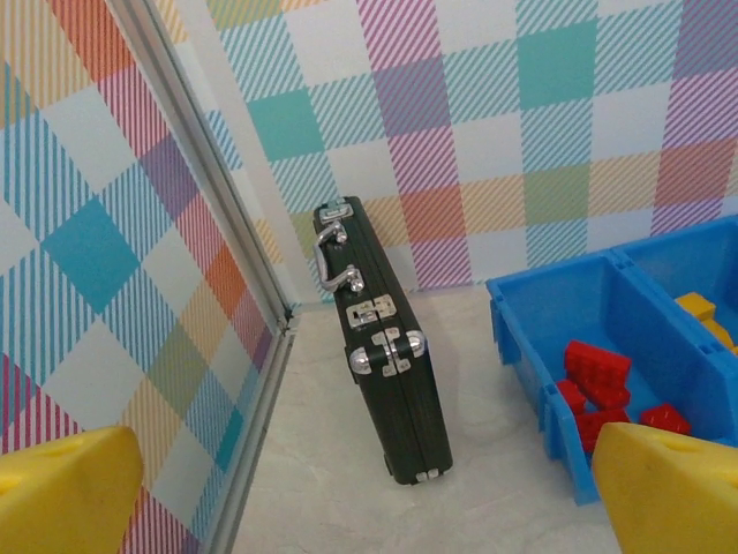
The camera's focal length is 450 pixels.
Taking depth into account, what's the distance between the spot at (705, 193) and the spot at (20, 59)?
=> 80.6 cm
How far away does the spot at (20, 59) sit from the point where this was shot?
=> 39.0 cm
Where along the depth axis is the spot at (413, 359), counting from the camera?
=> 36.5 cm
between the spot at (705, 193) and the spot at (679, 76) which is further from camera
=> The spot at (705, 193)
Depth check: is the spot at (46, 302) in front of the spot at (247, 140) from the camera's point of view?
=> Yes
